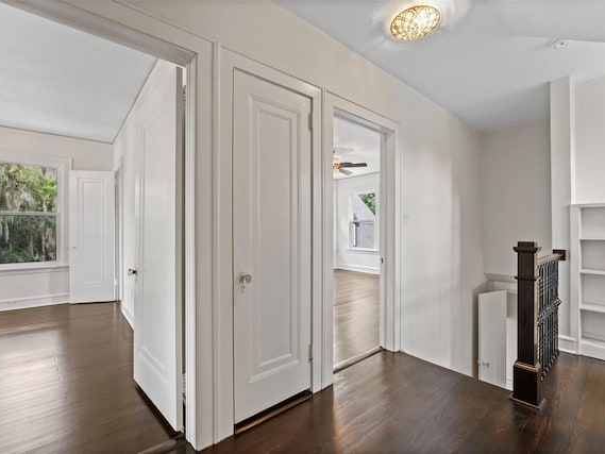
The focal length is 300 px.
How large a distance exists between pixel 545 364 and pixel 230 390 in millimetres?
2597

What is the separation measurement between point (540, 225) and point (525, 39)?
8.82 ft

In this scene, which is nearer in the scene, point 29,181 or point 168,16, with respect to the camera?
point 168,16

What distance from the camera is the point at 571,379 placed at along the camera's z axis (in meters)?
2.52

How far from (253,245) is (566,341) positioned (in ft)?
10.9

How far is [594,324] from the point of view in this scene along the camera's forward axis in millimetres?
3065

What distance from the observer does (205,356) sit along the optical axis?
1.67m

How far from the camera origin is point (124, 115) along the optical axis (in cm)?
391

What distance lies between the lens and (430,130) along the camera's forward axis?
347 centimetres

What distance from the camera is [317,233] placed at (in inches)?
88.8

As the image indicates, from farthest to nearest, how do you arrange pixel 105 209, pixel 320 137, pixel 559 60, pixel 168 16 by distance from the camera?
pixel 105 209 → pixel 559 60 → pixel 320 137 → pixel 168 16

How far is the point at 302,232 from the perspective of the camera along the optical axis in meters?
2.17

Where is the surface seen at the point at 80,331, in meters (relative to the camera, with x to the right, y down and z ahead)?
(-2.60, 1.22, 3.50)

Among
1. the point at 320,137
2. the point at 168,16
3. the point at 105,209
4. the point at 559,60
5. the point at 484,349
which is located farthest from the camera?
the point at 105,209

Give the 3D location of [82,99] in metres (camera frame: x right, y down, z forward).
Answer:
(-2.50, -1.45, 3.40)

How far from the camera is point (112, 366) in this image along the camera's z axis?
104 inches

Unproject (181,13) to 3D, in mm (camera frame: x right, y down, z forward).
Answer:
(-635, -1116, 1576)

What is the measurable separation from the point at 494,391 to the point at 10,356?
4.20 meters

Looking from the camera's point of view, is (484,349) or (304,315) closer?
(304,315)

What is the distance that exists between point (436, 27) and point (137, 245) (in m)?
2.72

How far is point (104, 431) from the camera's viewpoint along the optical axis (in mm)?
1813

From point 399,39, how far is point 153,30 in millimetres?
1724

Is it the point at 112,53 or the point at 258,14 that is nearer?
the point at 258,14
